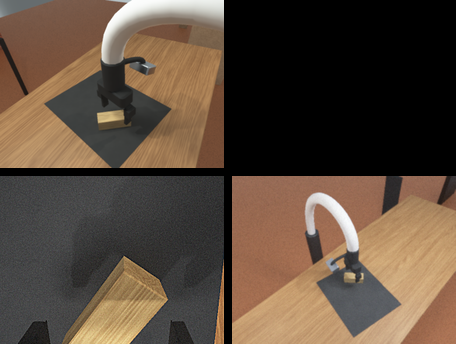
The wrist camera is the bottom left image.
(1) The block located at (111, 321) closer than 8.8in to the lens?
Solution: yes
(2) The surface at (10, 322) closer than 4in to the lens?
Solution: no
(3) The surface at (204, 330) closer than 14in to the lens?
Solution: yes
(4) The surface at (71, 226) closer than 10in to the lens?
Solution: yes
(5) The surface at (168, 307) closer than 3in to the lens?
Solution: no
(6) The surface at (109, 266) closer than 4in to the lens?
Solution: no
